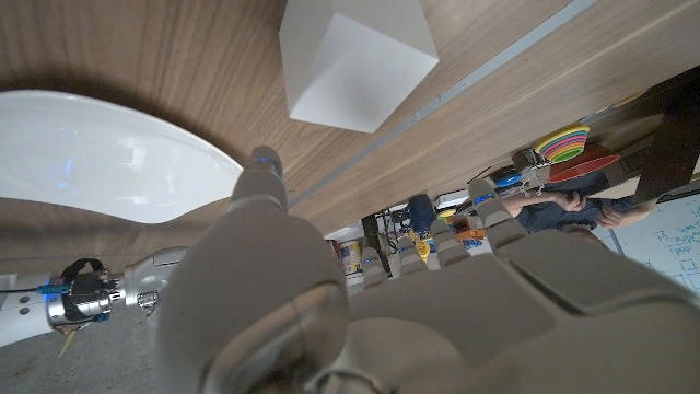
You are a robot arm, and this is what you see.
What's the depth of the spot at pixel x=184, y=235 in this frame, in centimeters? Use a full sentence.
Seen from the camera, the spot at pixel x=184, y=235 lies at a depth of 51.9 cm.
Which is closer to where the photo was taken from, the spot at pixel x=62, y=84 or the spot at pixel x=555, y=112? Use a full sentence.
Of the spot at pixel x=62, y=84 and the spot at pixel x=555, y=112, the one in front from the camera's view is the spot at pixel x=62, y=84.
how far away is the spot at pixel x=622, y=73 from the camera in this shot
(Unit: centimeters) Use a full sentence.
The camera is separated from the spot at pixel x=622, y=73 by 30.5 cm.
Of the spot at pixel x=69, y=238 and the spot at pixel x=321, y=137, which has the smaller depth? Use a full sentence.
Between the spot at pixel x=69, y=238 and the spot at pixel x=321, y=137, the lens is nearest to the spot at pixel x=321, y=137.
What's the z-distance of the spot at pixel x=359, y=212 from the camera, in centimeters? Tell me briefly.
The depth of the spot at pixel x=359, y=212 is 63.7 cm.
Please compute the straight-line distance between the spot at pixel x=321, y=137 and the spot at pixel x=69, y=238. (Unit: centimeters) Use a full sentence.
The spot at pixel x=321, y=137 and the spot at pixel x=69, y=238 sit about 46.9 cm from each other.
